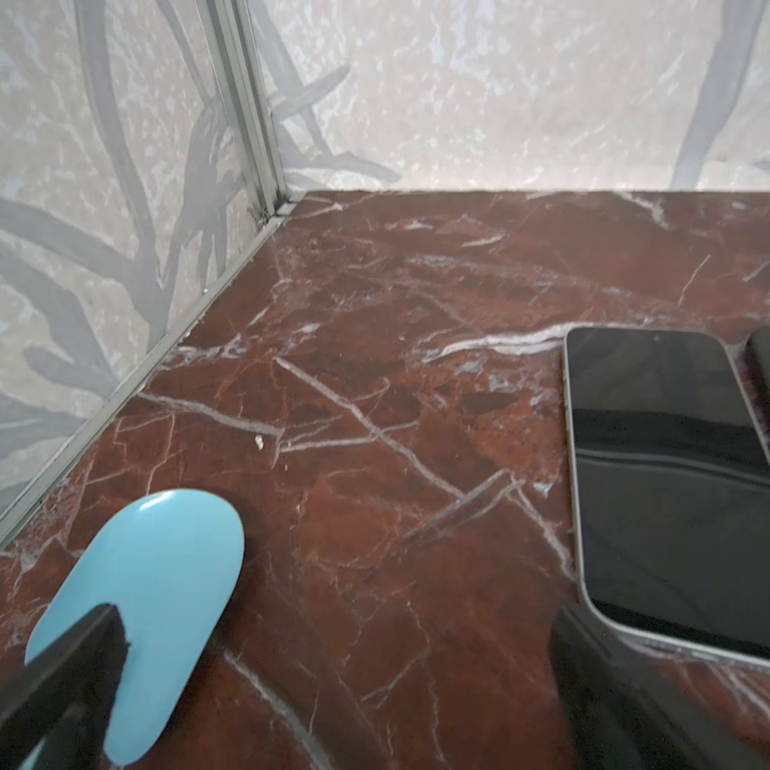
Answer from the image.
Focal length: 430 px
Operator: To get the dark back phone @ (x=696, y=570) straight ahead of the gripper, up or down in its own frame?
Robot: down
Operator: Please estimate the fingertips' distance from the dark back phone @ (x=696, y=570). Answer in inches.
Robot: 5.5 inches
